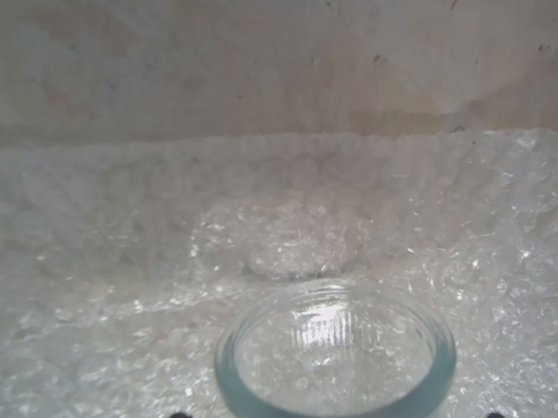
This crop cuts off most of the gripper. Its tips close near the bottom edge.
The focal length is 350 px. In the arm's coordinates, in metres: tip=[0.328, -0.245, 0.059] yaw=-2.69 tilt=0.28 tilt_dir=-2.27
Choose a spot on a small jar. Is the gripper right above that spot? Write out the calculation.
Small jar: pixel (337, 359)
Spot straight below the gripper: (292, 320)
Error right in the picture ≈ 0.019 m
Error up in the picture ≈ -0.021 m
Picture right, in the arm's axes = (cos(yaw), sin(yaw)) = (cos(-2.69), sin(-2.69)) = (-0.900, -0.436)
Picture up, in the arm's axes = (-sin(yaw), cos(yaw)) = (0.436, -0.900)
Move = error right × picture right + error up × picture up = 0.019 × (-0.900, -0.436) + (-0.021) × (0.436, -0.900) = (-0.026, 0.011) m
Goal = tip + move = (0.328, -0.245) + (-0.026, 0.011) = (0.302, -0.234) m
Distance to move = √((-0.026)² + 0.011²) = 0.028 m
Lined up (within 0.02 m)? 0.028 ≥ 0.02, so no
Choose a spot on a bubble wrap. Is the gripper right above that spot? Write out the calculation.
Bubble wrap: pixel (36, 283)
Spot straight below the gripper: (292, 320)
Error right in the picture ≈ -0.078 m
Error up in the picture ≈ 0.025 m
Picture right, in the arm's axes = (cos(yaw), sin(yaw)) = (cos(-2.69), sin(-2.69)) = (-0.900, -0.436)
Picture up, in the arm's axes = (-sin(yaw), cos(yaw)) = (0.436, -0.900)
Move = error right × picture right + error up × picture up = -0.078 × (-0.900, -0.436) + 0.025 × (0.436, -0.900) = (0.081, 0.012) m
Goal = tip + move = (0.328, -0.245) + (0.081, 0.012) = (0.409, -0.233) m
Distance to move = √(0.081² + 0.012²) = 0.082 m
Lined up (within 0.02 m)? 0.082 ≥ 0.02, so no
